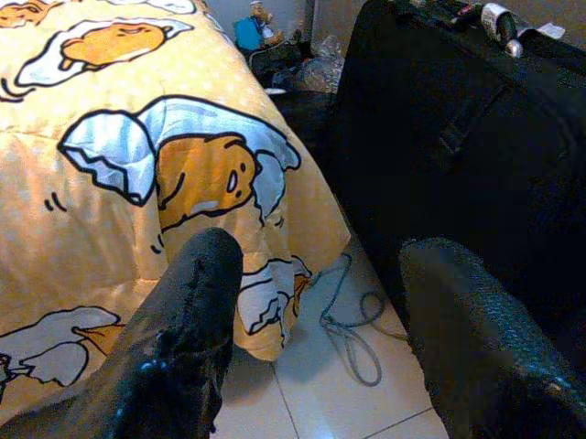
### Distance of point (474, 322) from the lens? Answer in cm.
6.7 cm

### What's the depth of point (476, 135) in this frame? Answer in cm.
58.1 cm

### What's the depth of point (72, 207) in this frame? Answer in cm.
41.8 cm

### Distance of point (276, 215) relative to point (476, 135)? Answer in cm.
33.7 cm

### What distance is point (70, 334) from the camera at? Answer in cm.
55.0 cm

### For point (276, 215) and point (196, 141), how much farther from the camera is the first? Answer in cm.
10.7 cm

